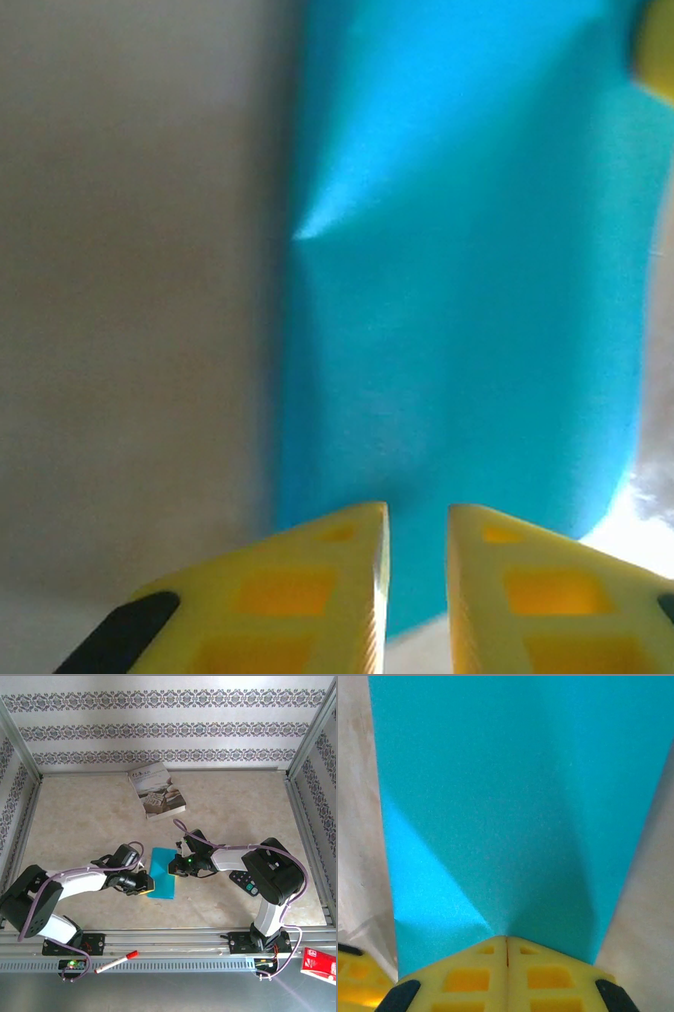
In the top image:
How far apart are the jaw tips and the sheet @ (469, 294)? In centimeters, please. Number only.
4.1
